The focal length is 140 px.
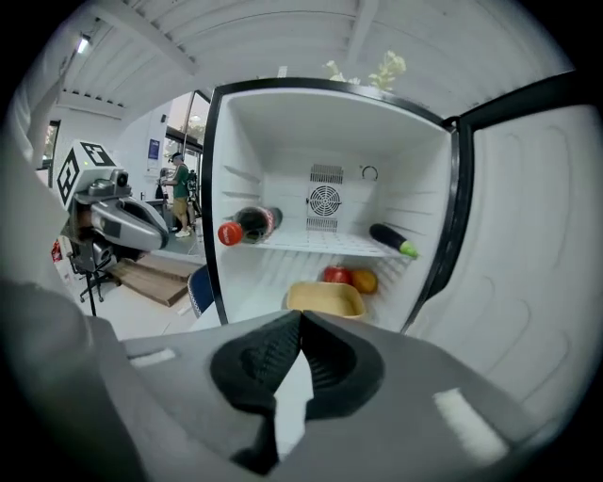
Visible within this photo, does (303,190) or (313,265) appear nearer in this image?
(303,190)

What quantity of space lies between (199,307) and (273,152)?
530mm

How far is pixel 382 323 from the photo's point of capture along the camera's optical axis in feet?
0.970

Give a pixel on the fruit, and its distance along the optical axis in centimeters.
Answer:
[336, 275], 38.3 centimeters

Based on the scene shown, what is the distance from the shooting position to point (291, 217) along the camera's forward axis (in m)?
0.405

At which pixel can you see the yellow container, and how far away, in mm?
(324,299), 360 mm

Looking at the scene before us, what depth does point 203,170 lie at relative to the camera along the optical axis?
0.171 m

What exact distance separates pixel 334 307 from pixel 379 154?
41.5 centimetres

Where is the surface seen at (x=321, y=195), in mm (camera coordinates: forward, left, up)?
(384, -52, 127)

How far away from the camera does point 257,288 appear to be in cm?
40.2

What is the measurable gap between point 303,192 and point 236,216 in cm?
22.1

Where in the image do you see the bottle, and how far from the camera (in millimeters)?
[248, 226], 222 millimeters

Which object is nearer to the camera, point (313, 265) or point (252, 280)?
point (252, 280)

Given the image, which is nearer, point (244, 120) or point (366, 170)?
point (244, 120)

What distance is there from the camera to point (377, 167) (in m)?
0.353

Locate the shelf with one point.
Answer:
(320,243)

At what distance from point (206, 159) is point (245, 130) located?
110 mm

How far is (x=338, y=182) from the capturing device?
1.221ft

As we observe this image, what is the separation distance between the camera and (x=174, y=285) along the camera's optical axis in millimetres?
1518

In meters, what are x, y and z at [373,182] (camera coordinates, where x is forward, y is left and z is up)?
(0.368, -0.202, 0.169)

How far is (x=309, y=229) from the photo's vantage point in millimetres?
414
